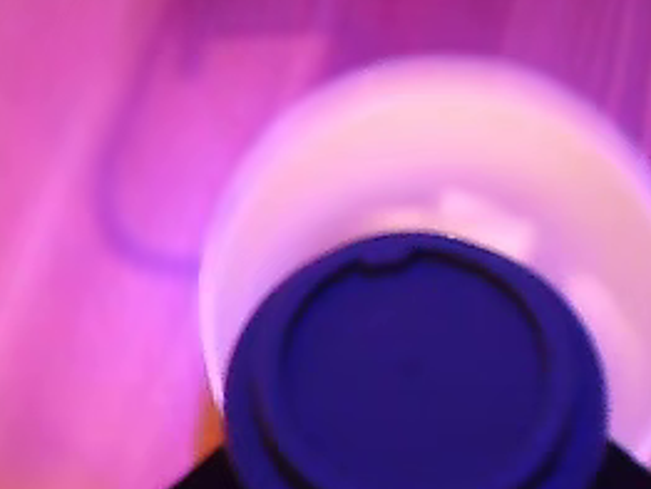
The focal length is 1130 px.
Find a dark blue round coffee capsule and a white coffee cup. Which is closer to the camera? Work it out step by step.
Dark blue round coffee capsule: pixel (416, 390), depth ≈ 8.8 cm
White coffee cup: pixel (470, 162), depth ≈ 23.4 cm
Comparison: 8.8 < 23.4
Closer: dark blue round coffee capsule
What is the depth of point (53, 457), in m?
0.258
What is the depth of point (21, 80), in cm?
28.9
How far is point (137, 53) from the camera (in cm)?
29.4
